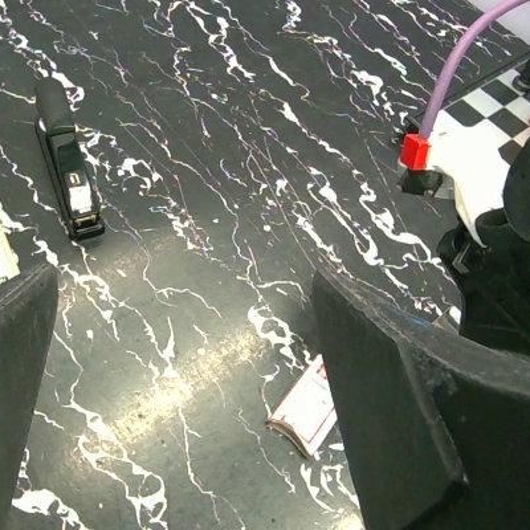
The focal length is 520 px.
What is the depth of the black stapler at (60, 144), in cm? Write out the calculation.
Physical size ~ 15.9 cm
Edges: (40, 80), (90, 238)
Apparent size = sqrt((90 - 40)**2 + (238 - 80)**2) = 166 px
Depth = focal length * physical size / apparent size = 520 * 15.9 / 166 = 49.8 cm
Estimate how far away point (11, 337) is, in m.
0.111
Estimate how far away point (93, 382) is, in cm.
39.7
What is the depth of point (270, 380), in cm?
41.3
